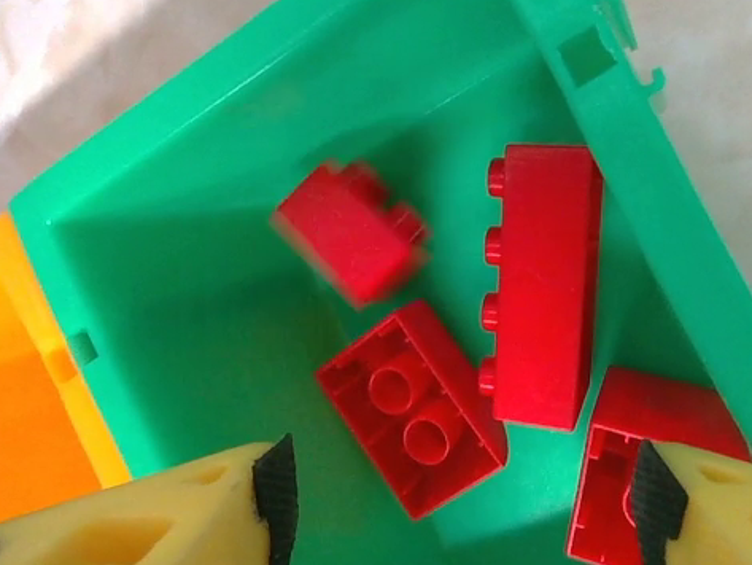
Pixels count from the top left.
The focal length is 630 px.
<question>Move the end effector until it points at the green bin located at (158, 261) — how far in each direction, sideways and vertical?
Options: left 7.1 cm, then up 0.4 cm | right 7.1 cm, then up 0.4 cm</question>
<answer>left 7.1 cm, then up 0.4 cm</answer>
<question>Would moving the gripper 10 cm in its pointing direction leave it still before the green bin located at (158, 261)?
Options: Yes | No</question>
<answer>No</answer>
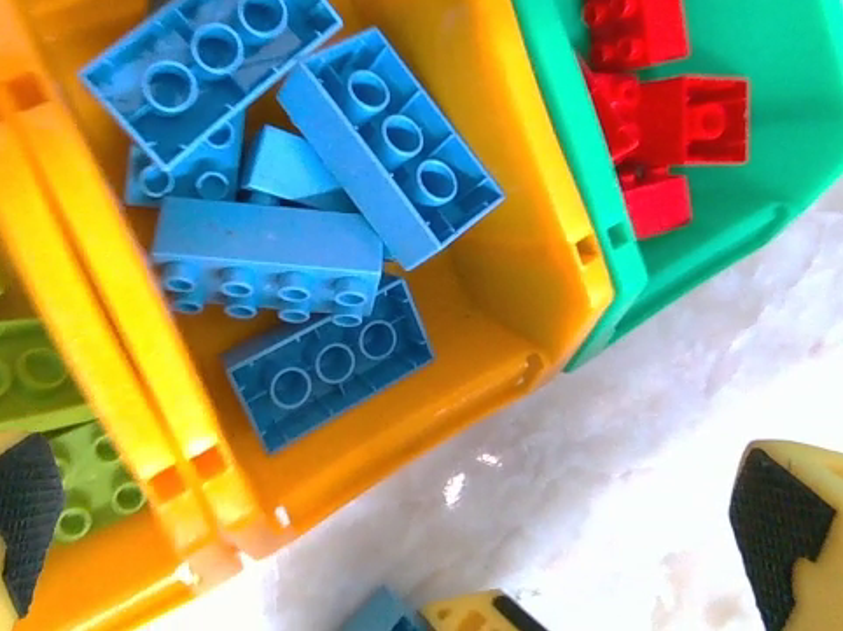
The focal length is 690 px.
<question>Would moving the gripper 20 cm in its pointing direction leave it still before the containers located at (548, 205)?
Options: Yes | No</question>
<answer>No</answer>
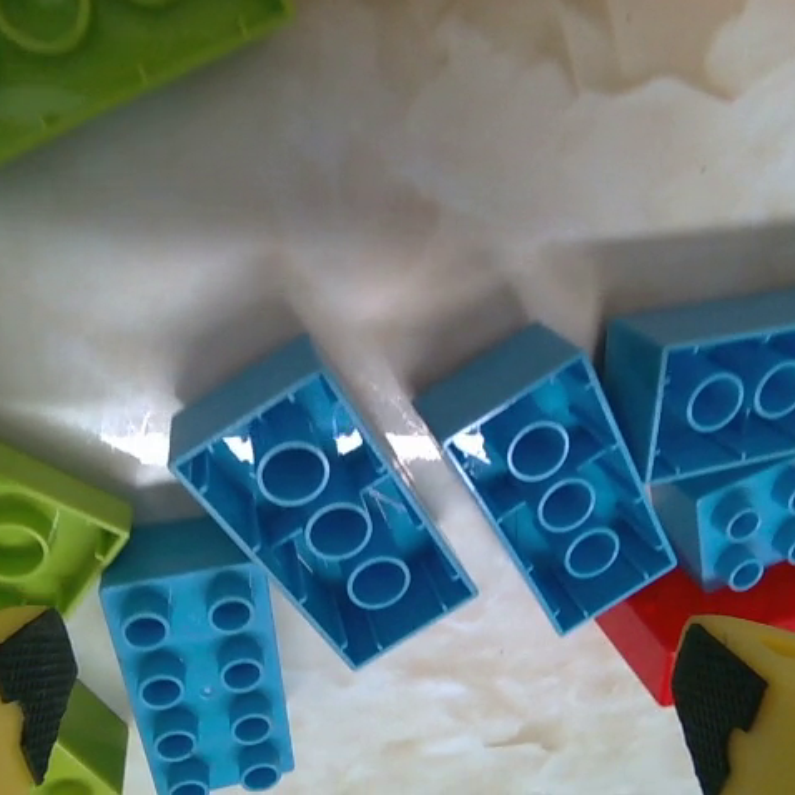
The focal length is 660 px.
<question>Would moving the gripper 4 cm in its pointing direction leave it still before the studded blue brick located at (197, 674)?
Options: Yes | No</question>
<answer>No</answer>
